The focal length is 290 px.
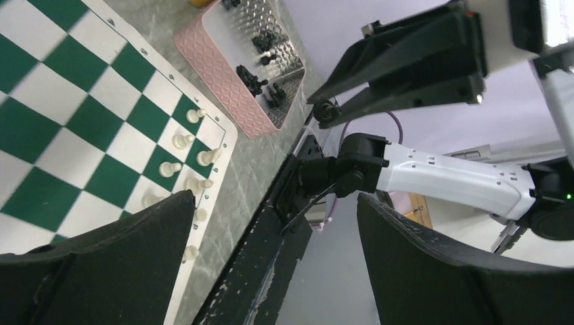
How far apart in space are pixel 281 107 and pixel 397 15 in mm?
315

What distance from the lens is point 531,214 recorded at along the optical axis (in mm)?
380

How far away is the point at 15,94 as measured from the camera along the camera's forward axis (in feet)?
0.689

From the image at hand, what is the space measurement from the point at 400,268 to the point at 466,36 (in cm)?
18.7

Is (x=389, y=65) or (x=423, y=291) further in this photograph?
(x=389, y=65)

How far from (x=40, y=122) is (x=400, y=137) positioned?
0.690 metres

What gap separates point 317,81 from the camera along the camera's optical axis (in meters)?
0.667

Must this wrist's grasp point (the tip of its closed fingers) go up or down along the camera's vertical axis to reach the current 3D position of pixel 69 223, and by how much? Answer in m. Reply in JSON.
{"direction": "down", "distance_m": 0.029}

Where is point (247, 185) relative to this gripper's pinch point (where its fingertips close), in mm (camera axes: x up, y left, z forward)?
(-12, 48, 257)

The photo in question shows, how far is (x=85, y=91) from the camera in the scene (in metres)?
0.249

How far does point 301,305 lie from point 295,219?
138mm

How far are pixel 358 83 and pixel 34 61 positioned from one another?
25.2 centimetres

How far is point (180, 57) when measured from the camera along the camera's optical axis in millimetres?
344

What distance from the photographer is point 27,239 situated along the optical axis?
0.662ft

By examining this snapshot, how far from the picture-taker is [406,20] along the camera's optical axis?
0.787ft

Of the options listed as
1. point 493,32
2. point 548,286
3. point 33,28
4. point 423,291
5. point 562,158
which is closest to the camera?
point 548,286

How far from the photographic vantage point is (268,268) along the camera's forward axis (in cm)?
41.1

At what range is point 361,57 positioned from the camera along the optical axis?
25.0 centimetres

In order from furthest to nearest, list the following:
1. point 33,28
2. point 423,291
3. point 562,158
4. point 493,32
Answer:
point 562,158 > point 33,28 > point 493,32 > point 423,291

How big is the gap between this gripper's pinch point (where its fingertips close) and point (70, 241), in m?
0.087

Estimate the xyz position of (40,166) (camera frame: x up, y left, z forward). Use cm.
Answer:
(-0.1, 18.2, 21.5)

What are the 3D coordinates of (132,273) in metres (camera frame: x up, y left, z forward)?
(-0.034, 0.048, 0.090)

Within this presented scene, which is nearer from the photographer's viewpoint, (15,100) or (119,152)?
(15,100)

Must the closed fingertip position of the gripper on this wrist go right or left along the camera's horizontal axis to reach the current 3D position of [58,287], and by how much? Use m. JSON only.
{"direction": "left", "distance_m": 0.042}

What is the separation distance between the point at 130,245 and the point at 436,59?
0.242 metres

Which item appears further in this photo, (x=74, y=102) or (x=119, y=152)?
(x=119, y=152)

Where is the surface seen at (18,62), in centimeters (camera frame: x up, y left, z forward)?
(7.5, 19.8, 21.4)
